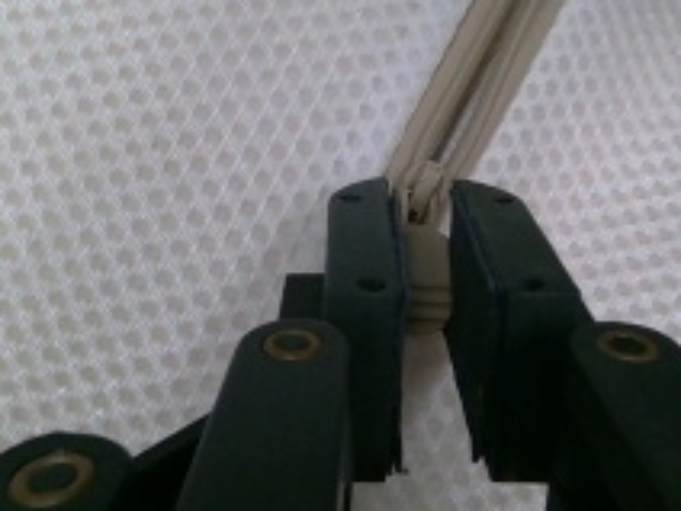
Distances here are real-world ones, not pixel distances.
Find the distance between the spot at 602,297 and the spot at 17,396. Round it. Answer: Approximately 0.10 m.
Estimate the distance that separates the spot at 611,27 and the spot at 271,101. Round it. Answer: Approximately 0.06 m.
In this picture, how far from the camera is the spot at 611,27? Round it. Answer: Approximately 0.13 m.
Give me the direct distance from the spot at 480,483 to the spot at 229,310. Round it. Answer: Approximately 0.05 m.
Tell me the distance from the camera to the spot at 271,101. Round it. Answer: Approximately 0.12 m.
